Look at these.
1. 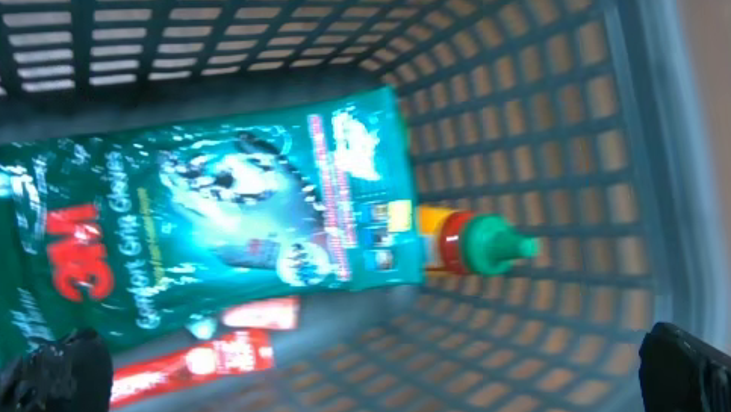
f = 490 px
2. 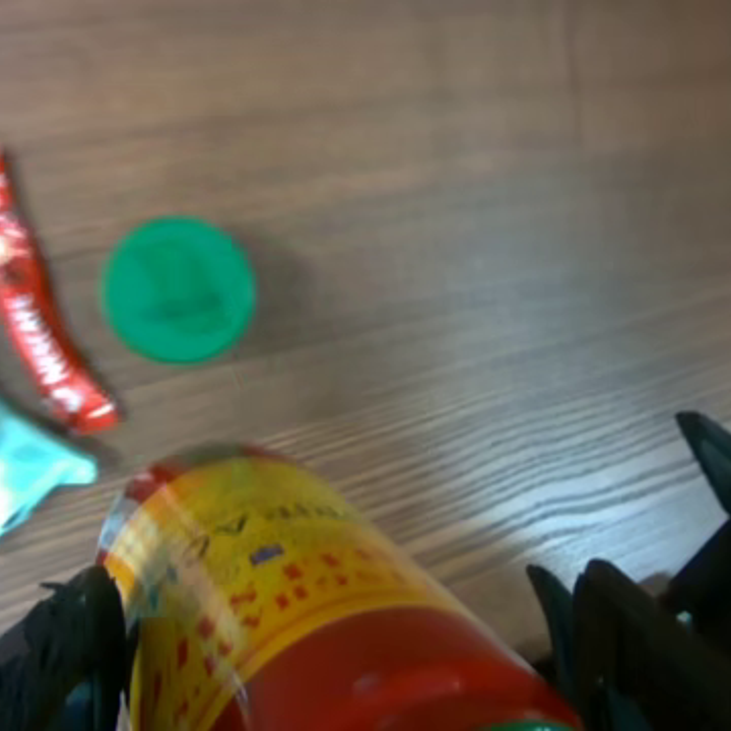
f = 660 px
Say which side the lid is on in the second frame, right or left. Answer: Left.
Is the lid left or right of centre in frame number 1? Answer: Right.
